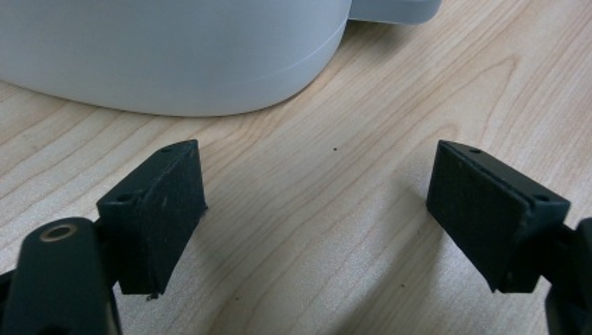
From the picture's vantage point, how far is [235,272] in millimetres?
94

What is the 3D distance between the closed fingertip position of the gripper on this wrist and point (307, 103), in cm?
2.4

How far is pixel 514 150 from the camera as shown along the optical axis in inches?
4.46

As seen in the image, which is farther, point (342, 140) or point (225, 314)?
point (342, 140)

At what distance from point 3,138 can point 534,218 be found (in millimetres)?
166

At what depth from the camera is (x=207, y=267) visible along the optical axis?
0.095 metres

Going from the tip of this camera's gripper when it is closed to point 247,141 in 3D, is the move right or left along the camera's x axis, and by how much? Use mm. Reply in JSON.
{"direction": "left", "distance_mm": 23}

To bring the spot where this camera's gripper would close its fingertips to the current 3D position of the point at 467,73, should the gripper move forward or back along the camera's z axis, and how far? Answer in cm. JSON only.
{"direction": "forward", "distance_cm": 2.1}

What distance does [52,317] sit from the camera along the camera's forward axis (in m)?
0.045

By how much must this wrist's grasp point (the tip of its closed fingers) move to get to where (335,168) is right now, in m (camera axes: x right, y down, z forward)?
(0.010, 0.005, 0.002)

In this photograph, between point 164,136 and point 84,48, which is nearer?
point 84,48

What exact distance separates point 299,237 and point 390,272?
0.100ft

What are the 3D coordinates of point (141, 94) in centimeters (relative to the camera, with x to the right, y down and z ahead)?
(-5.3, -2.5, 10.3)

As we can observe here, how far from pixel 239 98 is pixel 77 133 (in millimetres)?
64

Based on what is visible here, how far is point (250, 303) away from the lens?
0.297 ft

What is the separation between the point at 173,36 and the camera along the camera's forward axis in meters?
0.082

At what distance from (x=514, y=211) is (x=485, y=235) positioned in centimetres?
1.1

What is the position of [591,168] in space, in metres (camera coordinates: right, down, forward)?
(0.108, 0.000, 0.110)

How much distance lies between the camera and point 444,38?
5.38 inches

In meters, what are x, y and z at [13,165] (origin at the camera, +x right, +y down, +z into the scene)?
(-0.101, -0.001, 0.108)

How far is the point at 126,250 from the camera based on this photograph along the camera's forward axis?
65 millimetres

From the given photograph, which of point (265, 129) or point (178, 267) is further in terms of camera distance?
point (265, 129)

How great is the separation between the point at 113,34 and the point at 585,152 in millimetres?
165

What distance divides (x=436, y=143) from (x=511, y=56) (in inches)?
2.40

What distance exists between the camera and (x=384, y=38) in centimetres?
13.6
